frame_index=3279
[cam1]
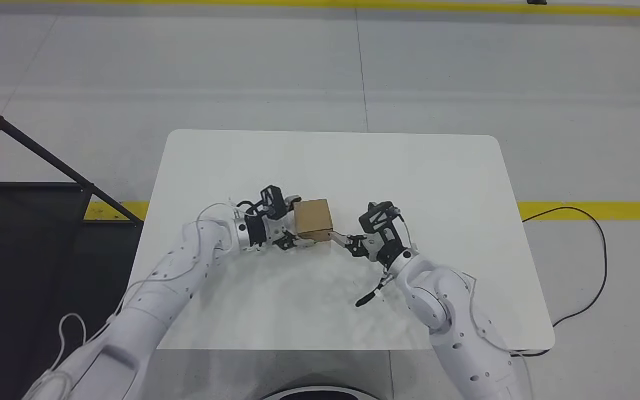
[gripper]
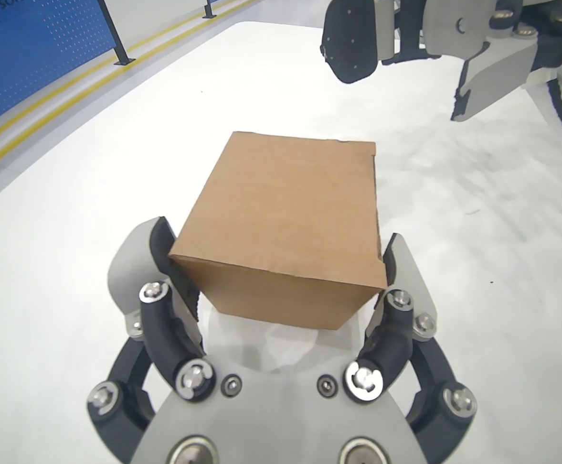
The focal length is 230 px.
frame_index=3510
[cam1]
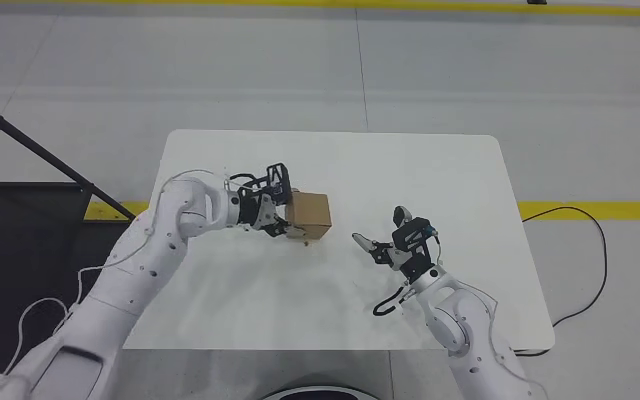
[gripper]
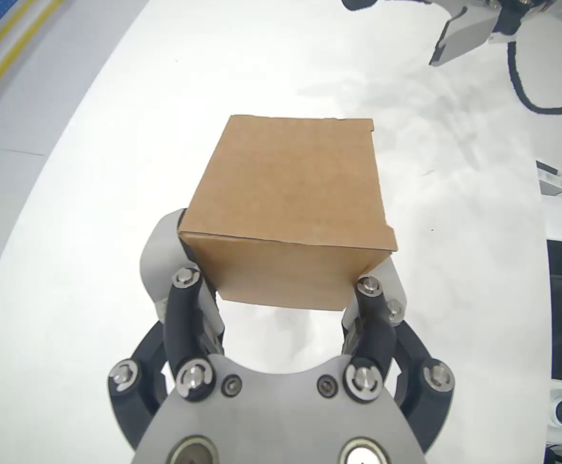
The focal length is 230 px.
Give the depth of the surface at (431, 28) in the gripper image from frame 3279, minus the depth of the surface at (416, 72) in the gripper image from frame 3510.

-15.5 centimeters

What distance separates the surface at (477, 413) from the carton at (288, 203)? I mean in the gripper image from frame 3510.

26.8 centimeters

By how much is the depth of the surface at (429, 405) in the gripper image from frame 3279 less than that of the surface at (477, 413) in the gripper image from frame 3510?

12.7 centimeters

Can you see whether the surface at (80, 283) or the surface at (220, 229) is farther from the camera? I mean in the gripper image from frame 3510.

the surface at (80, 283)

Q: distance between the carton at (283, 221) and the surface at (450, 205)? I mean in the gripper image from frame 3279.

19.0 centimeters

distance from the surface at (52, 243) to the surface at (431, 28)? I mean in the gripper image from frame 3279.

32.6 centimeters

